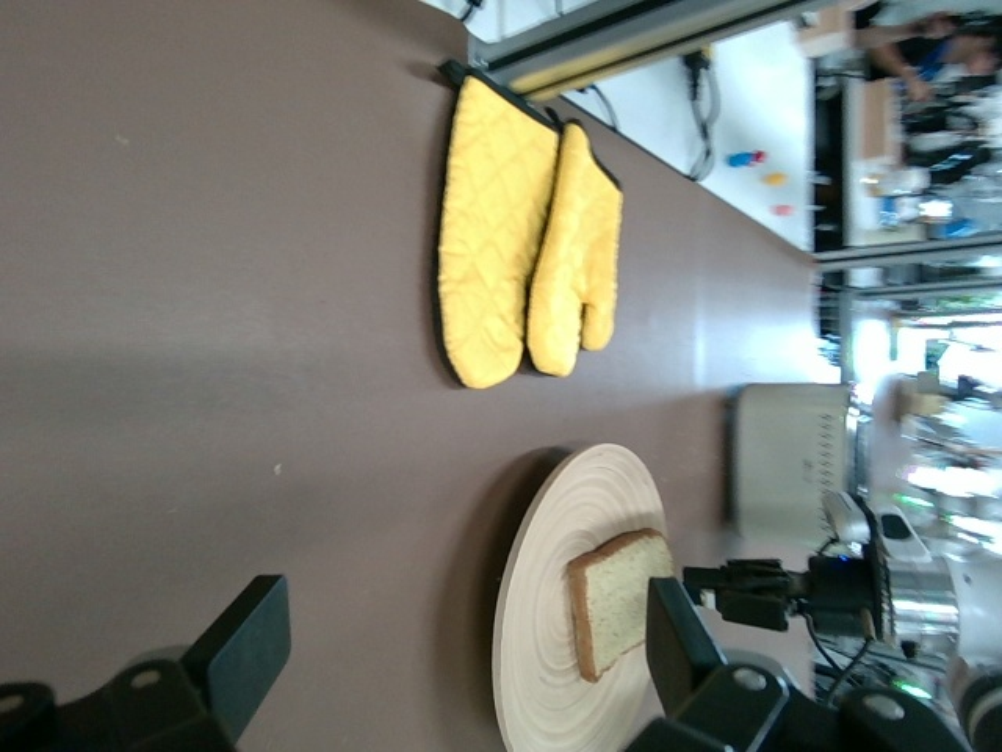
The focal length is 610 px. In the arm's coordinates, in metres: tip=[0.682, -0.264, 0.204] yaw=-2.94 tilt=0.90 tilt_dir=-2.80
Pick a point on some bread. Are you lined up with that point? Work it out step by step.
Bread: pixel (606, 578)
Going straight down, the gripper lands at: (155, 522)
Gap right in the image ≈ 0.392 m
Gap up in the image ≈ -0.118 m
Image right, in the arm's axes = (cos(yaw), sin(yaw)) = (cos(-2.94), sin(-2.94)) = (-0.980, -0.200)
Image up, in the arm's axes = (-sin(yaw), cos(yaw)) = (0.200, -0.980)
Move = gap right * image right + gap up * image up = 0.392 * (-0.980, -0.200) + (-0.118) * (0.200, -0.980) = (-0.408, 0.037) m
Goal = tip + move = (0.682, -0.264) + (-0.408, 0.037) = (0.274, -0.227) m
Distance to move = sqrt((-0.408)^2 + 0.037^2) = 0.410 m
Lined up (within 0.02 m)? 0.410 >= 0.02, so no
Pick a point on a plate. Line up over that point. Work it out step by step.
Plate: pixel (600, 494)
Going straight down, the gripper lands at: (155, 522)
Gap right in the image ≈ 0.401 m
Gap up in the image ≈ -0.039 m (measured parallel to the ground, though from here the point appears above the landing spot)
Image right, in the arm's axes = (cos(yaw), sin(yaw)) = (cos(-2.94), sin(-2.94)) = (-0.980, -0.200)
Image up, in the arm's axes = (-sin(yaw), cos(yaw)) = (0.200, -0.980)
Move = gap right * image right + gap up * image up = 0.401 * (-0.980, -0.200) + (-0.039) * (0.200, -0.980) = (-0.401, -0.042) m
Goal = tip + move = (0.682, -0.264) + (-0.401, -0.042) = (0.281, -0.306) m
Distance to move = sqrt((-0.401)^2 + (-0.042)^2) = 0.403 m
Lined up to begin with (within 0.02 m)? 0.403 >= 0.02, so no
